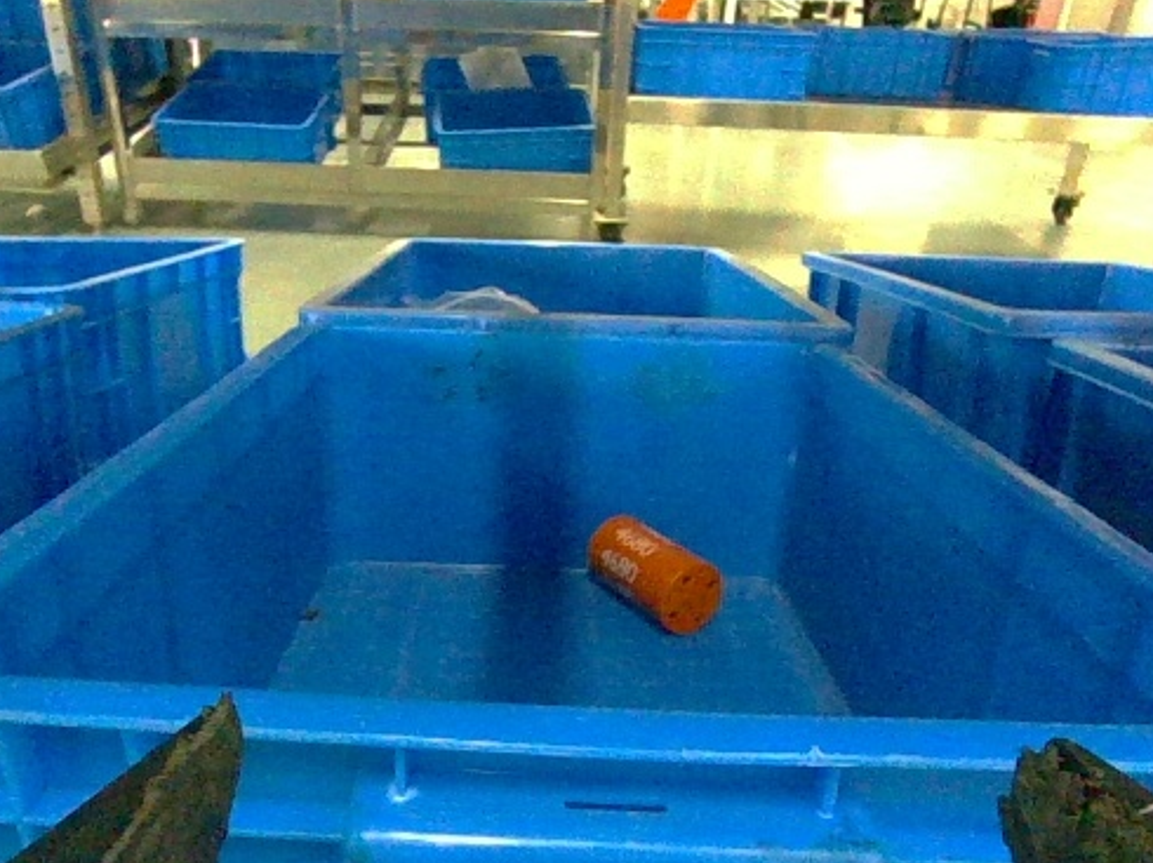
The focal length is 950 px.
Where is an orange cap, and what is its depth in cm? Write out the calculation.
Location: (648, 567)
Edges: (594, 533), (714, 613)
Span in pixels = √((714 - 594)² + (613 - 533)²) = 144 px
Actual span ≈ 8.7 cm
Depth = focal length × actual span / span in pixels = 950 × 8.7 / 144 = 57.4 cm
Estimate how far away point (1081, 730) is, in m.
0.187
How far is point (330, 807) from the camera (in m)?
0.189
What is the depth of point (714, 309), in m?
0.954
